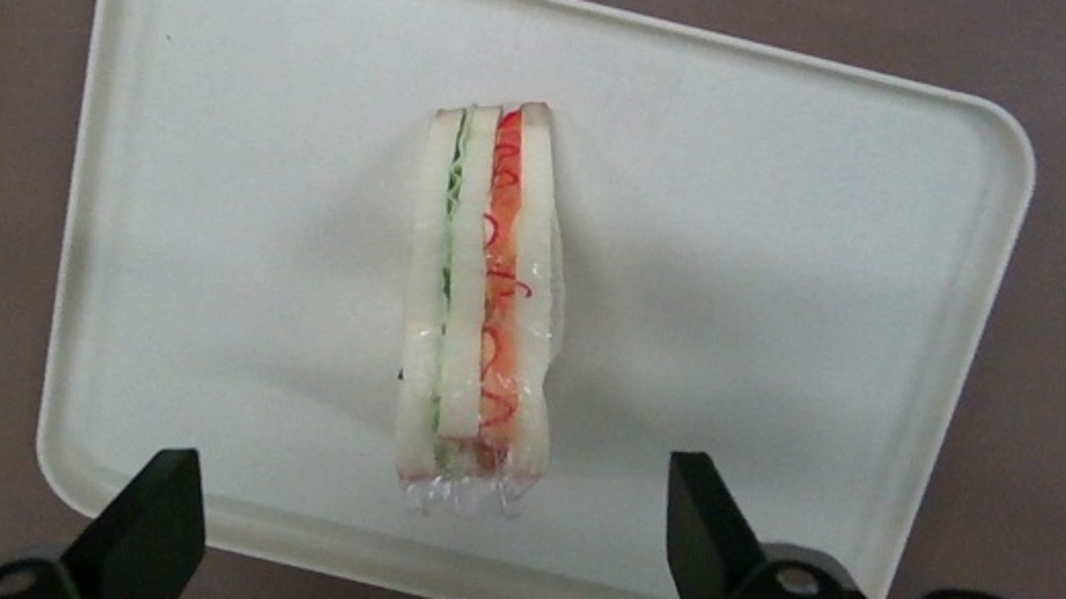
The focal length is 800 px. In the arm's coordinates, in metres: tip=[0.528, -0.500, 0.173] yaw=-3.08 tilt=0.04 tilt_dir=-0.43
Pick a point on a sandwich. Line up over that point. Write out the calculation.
Sandwich: pixel (481, 319)
Where the gripper would land: (470, 335)
Gap right in the picture ≈ 0.003 m
Gap up in the picture ≈ 0.004 m
Picture right, in the arm's axes = (cos(yaw), sin(yaw)) = (cos(-3.08), sin(-3.08)) = (-0.998, -0.062)
Picture up, in the arm's axes = (-sin(yaw), cos(yaw)) = (0.062, -0.998)
Move = gap right · picture right + gap up · picture up = 0.003 · (-0.998, -0.062) + 0.004 · (0.062, -0.998) = (-0.003, -0.004) m
Target = tip + move = (0.528, -0.500) + (-0.003, -0.004) = (0.525, -0.504) m
Length of the move = √((-0.003)² + (-0.004)²) = 0.005 m
Lined up before moving (within 0.02 m)? 0.005 < 0.02, so yes
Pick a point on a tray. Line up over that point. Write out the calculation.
Tray: pixel (782, 262)
Where the gripper would land: (470, 335)
Gap right in the picture ≈ 0.124 m
Gap up in the picture ≈ 0.003 m
Picture right, in the arm's axes = (cos(yaw), sin(yaw)) = (cos(-3.08), sin(-3.08)) = (-0.998, -0.062)
Picture up, in the arm's axes = (-sin(yaw), cos(yaw)) = (0.062, -0.998)
Move = gap right · picture right + gap up · picture up = 0.124 · (-0.998, -0.062) + 0.003 · (0.062, -0.998) = (-0.124, -0.011) m
Target = tip + move = (0.528, -0.500) + (-0.124, -0.011) = (0.404, -0.511) m
Length of the move = √((-0.124)² + (-0.011)²) = 0.124 m
Lined up before moving (within 0.02 m)? 0.124 ≥ 0.02, so no
